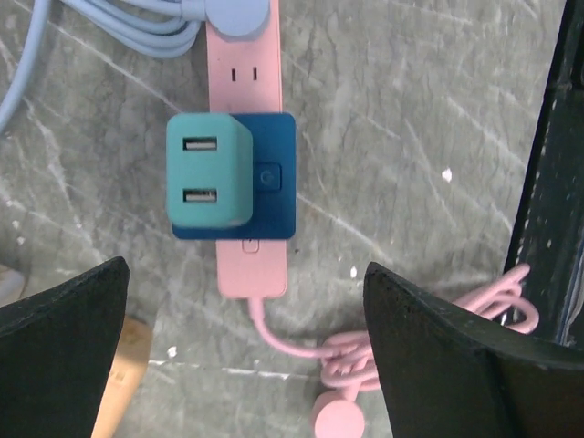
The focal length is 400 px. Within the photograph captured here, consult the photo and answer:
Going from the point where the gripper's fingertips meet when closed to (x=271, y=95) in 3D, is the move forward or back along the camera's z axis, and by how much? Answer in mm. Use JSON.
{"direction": "forward", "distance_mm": 87}

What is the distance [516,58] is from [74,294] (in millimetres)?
358

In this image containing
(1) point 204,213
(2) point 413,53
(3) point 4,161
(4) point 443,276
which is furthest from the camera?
(4) point 443,276

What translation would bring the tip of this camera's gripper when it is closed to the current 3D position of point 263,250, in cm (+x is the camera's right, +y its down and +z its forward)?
(0.0, 0.1, 9.5)

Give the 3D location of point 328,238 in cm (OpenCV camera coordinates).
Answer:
(2.6, 1.4, 29.3)

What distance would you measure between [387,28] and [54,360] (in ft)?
0.966

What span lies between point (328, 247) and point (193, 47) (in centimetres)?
16.6

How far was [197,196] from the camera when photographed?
0.138 m

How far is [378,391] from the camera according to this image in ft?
1.034

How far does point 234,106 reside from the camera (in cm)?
23.6

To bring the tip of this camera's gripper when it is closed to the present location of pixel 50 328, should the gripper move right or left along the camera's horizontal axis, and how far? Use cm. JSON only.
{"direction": "left", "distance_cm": 3.9}

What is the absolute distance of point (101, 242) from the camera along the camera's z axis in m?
0.247

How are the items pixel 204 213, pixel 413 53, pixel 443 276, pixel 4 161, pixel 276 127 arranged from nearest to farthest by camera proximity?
pixel 204 213 → pixel 276 127 → pixel 4 161 → pixel 413 53 → pixel 443 276

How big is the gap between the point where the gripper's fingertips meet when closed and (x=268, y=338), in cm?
13.4

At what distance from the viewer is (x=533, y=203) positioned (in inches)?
13.42

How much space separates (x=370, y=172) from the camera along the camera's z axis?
0.977ft

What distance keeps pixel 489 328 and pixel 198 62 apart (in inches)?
9.25

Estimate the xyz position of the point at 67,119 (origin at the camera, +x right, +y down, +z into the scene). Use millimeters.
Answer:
(-141, -62, 236)

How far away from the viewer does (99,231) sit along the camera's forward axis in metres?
0.246

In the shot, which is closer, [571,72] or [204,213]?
[204,213]

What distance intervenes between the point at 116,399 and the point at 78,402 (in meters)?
0.112

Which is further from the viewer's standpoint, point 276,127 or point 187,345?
point 187,345

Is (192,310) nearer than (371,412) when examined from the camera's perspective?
Yes

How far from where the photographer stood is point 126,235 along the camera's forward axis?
25.2 centimetres

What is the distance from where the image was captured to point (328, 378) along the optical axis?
267 millimetres

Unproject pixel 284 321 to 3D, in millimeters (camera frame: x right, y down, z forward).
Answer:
(-6, 75, 288)

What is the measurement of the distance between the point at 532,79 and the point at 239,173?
300mm
